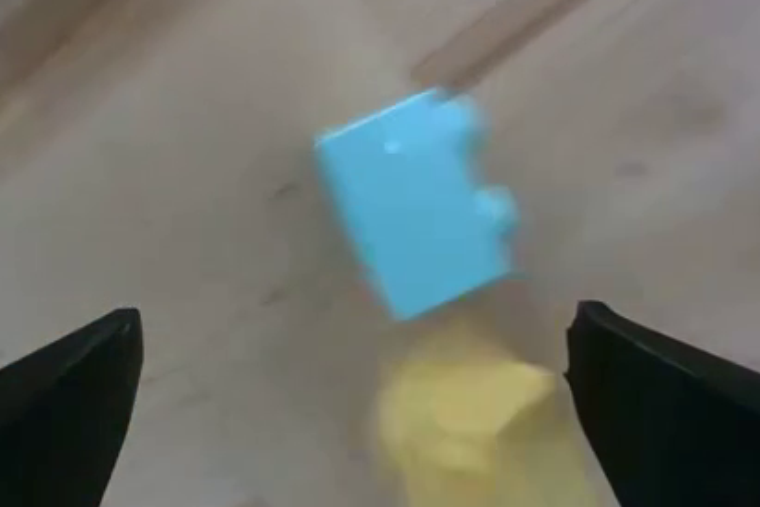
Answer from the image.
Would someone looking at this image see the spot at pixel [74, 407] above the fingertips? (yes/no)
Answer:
No
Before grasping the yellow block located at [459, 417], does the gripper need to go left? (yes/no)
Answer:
No
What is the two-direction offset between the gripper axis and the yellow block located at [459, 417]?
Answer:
Right: 2.7 cm, then down: 3.0 cm
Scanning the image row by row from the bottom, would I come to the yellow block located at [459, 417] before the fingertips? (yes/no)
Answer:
Yes
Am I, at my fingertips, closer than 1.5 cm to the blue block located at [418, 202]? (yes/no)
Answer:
No
